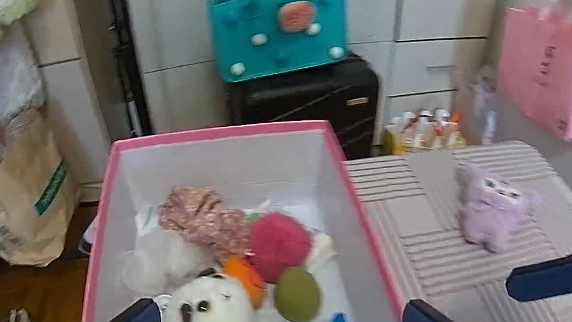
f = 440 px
Measured in real life, the longer item of the green ball and the teal bag @ x=278, y=19 is the teal bag.
the pink box @ x=349, y=196 is the destination; in depth from the camera, the teal bag @ x=278, y=19 goes closer
To reach the white plush @ x=211, y=317, the black suitcase @ x=304, y=107 would have to move horizontally in the image, toward the left.
Compared with the teal bag @ x=278, y=19, the pink bag @ x=547, y=72 sits to the right in the photo.
toward the black suitcase @ x=304, y=107, the camera-relative depth direction for the floral cloth @ x=196, y=215: farther
The side of the image the pink bag @ x=547, y=72 must move toward to reach the floral cloth @ x=196, y=215 is the left.
The answer for where the black suitcase @ x=304, y=107 is vertically in the image relative to the purple plush @ x=491, y=209 is up.
